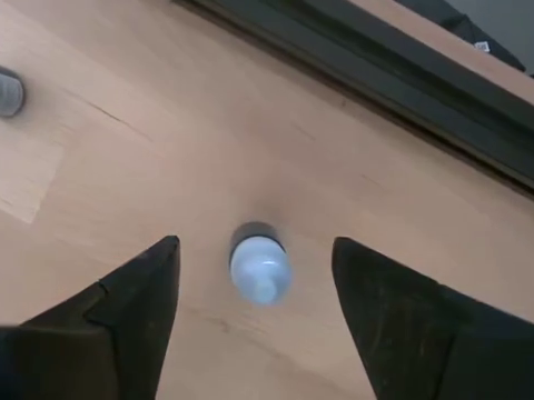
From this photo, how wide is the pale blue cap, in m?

0.018 m

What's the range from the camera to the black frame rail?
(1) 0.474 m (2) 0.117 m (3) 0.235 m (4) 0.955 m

2

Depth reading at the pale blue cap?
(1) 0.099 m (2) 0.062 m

1

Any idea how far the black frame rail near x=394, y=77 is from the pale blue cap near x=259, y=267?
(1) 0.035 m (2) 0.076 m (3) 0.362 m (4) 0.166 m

2

